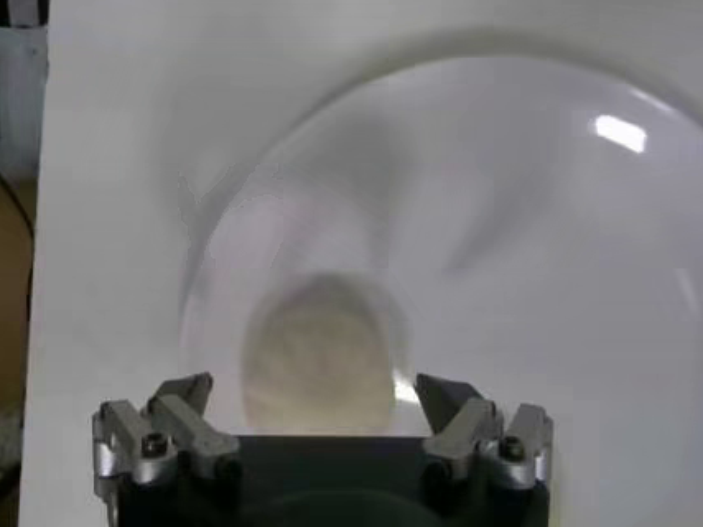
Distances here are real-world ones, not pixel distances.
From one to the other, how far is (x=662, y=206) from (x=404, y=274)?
0.445 feet

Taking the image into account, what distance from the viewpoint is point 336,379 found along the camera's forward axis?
0.297 meters

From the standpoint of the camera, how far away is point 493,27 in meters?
0.298

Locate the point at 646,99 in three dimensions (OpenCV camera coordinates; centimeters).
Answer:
(14.0, -7.9, 27.5)

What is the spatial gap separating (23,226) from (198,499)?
105.7 cm

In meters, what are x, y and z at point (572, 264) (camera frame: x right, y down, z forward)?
(0.116, 0.000, 0.302)

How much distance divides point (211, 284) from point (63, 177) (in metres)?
0.106

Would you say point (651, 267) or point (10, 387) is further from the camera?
point (10, 387)

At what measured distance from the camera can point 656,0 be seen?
0.996ft

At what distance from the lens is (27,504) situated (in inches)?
11.36

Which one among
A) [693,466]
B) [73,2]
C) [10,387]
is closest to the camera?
[73,2]

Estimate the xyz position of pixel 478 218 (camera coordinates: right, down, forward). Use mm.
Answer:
(66, -24, 296)

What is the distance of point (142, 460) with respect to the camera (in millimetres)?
137

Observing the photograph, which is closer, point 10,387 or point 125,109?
point 125,109

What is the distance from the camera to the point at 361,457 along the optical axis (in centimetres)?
15.5

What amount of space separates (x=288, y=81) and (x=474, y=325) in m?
0.167

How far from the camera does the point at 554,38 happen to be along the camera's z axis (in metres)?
0.300

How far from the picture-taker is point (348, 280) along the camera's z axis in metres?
0.294

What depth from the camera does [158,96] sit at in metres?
0.286

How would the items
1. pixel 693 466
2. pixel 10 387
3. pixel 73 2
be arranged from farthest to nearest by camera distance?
pixel 10 387
pixel 693 466
pixel 73 2

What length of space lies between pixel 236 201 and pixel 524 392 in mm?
186

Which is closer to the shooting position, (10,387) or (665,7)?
(665,7)

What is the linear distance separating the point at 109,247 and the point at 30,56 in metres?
0.641
